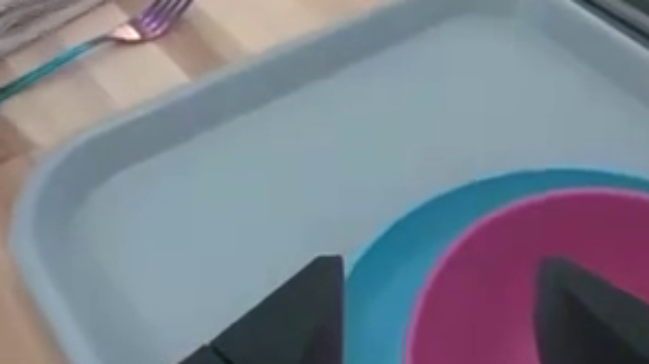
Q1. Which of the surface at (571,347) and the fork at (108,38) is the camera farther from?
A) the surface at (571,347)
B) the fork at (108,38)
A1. B

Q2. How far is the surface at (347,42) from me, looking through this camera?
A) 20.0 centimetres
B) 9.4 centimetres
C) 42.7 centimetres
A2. C

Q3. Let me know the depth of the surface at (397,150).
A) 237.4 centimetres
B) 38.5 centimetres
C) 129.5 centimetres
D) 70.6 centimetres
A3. B

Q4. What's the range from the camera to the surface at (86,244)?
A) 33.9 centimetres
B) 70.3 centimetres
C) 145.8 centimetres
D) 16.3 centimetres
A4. A

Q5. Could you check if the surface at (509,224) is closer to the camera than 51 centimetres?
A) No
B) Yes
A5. B

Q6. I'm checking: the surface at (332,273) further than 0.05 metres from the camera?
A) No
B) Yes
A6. B

